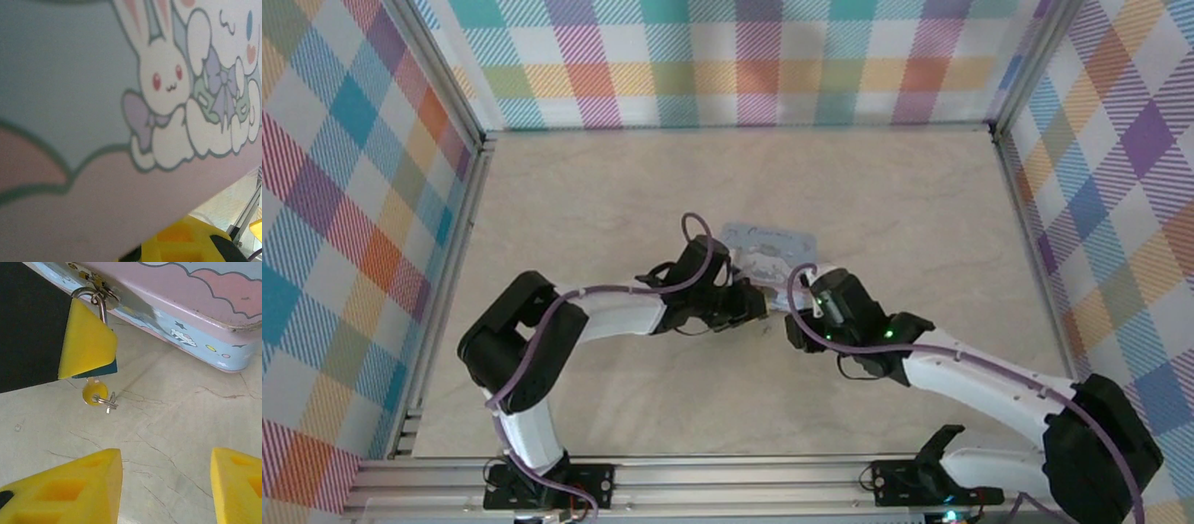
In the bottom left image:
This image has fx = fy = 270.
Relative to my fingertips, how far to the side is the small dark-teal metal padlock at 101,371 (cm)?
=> 3.3 cm left
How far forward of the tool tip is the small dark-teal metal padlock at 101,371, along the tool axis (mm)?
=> Approximately 58 mm
